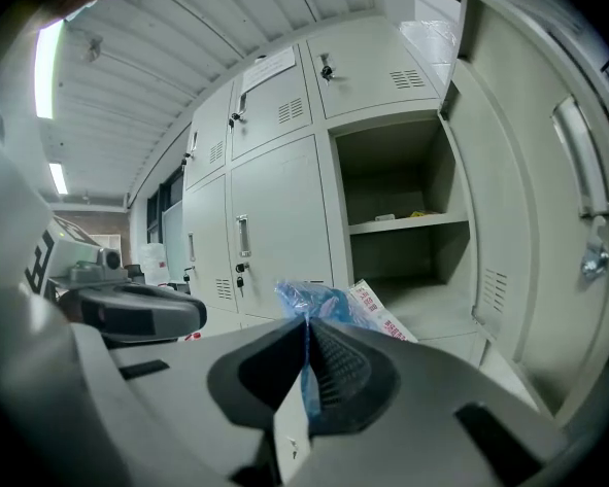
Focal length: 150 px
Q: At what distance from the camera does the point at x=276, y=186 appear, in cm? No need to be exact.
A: about 35 centimeters
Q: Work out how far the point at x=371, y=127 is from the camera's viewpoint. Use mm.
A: about 270 millimeters
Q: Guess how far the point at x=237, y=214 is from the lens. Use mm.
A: about 404 millimeters
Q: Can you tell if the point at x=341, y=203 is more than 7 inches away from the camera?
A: yes
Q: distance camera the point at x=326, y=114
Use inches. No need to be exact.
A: about 11 inches
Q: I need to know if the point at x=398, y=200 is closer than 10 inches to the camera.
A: no
